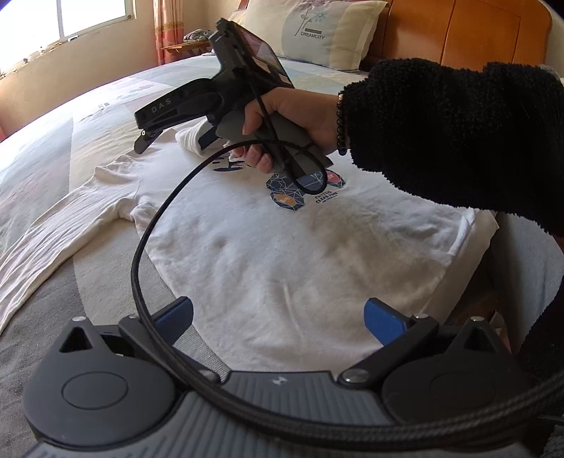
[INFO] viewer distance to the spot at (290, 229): 27.1 centimeters.
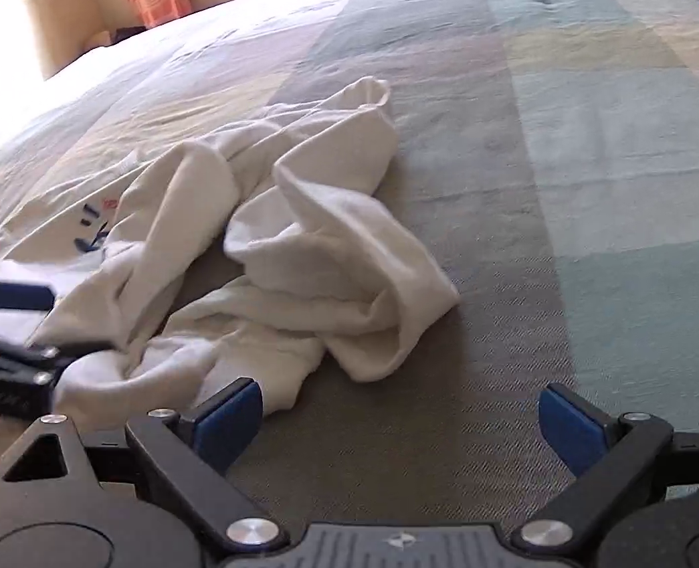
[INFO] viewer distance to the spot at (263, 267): 20.1 centimeters.
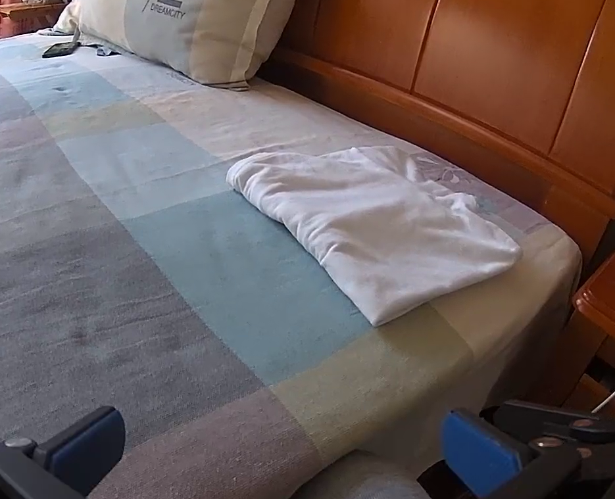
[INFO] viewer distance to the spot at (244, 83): 88.1 centimeters.
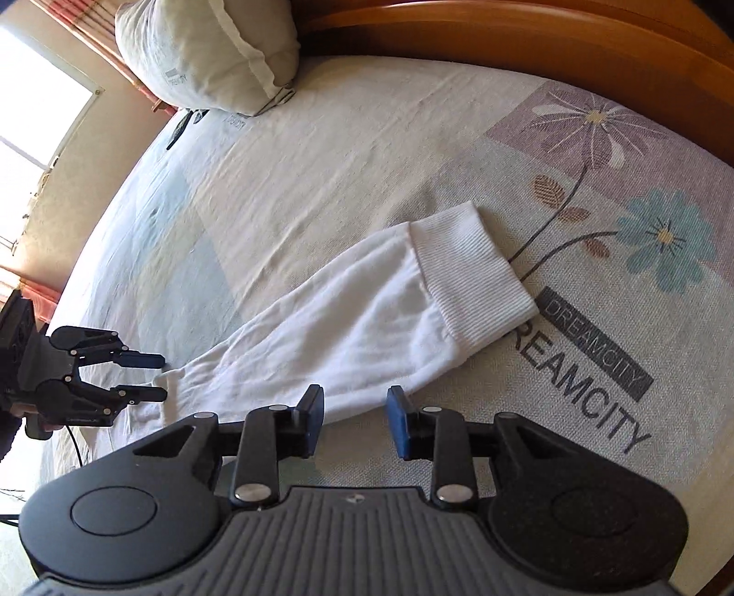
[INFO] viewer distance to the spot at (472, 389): 15.8 centimeters.
